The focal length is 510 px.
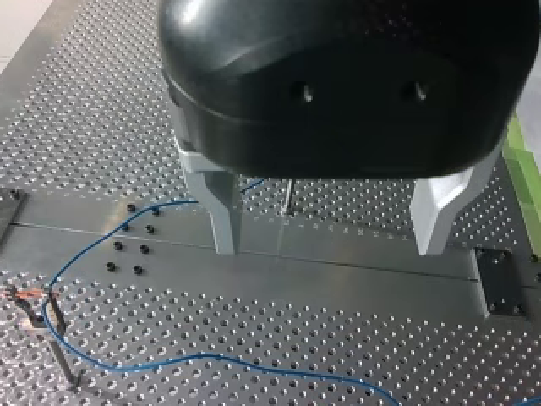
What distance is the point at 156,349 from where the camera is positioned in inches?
21.18

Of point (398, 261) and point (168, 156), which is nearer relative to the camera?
point (398, 261)

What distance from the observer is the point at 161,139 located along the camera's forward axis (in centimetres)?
75.1

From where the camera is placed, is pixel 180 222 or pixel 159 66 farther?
pixel 159 66

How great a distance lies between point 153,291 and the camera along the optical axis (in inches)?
22.96

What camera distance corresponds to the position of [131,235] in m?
0.631

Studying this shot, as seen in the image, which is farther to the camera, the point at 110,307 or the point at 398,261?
the point at 398,261

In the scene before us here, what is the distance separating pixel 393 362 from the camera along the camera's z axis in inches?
21.83

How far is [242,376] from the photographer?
0.528 metres

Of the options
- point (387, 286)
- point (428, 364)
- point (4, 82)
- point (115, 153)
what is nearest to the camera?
point (428, 364)

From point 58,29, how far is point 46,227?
17.04 inches

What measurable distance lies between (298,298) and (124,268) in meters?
0.205

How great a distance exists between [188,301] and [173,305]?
0.017 metres

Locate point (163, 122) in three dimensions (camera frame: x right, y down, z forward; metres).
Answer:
(-0.159, -0.119, 0.775)

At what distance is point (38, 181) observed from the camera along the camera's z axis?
0.674 m

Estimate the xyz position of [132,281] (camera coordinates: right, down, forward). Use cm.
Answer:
(-15.7, 9.0, 58.9)

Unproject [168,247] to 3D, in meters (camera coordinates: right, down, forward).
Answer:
(-0.124, 0.054, 0.626)

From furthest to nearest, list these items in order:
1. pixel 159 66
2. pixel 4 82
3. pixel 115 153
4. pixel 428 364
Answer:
1. pixel 159 66
2. pixel 4 82
3. pixel 115 153
4. pixel 428 364

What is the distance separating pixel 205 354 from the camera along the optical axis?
52.4 centimetres

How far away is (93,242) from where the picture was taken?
0.622 m

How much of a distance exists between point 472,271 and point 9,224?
571mm

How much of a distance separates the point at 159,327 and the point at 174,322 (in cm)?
1.7

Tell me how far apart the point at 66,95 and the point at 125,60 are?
126 millimetres
